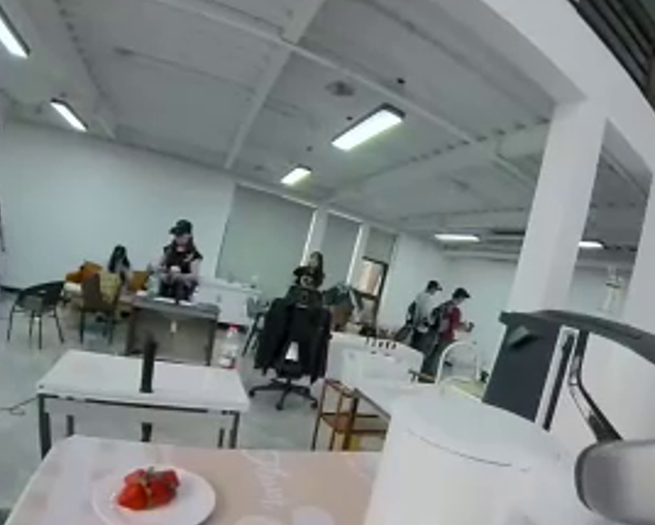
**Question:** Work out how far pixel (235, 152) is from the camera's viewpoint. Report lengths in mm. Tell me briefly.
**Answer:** Looking through the camera, pixel (235, 152) is about 5195mm away.

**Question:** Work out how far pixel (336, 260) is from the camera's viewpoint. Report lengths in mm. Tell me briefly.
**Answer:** Looking through the camera, pixel (336, 260) is about 5052mm away.

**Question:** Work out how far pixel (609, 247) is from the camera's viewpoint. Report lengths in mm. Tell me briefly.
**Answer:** Looking through the camera, pixel (609, 247) is about 4054mm away.

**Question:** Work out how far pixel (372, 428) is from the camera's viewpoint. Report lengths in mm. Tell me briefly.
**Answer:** Looking through the camera, pixel (372, 428) is about 1858mm away.

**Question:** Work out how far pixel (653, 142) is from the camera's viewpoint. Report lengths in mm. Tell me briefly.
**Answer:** Looking through the camera, pixel (653, 142) is about 2079mm away.

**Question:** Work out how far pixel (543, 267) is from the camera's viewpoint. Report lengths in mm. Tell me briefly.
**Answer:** Looking through the camera, pixel (543, 267) is about 1765mm away.

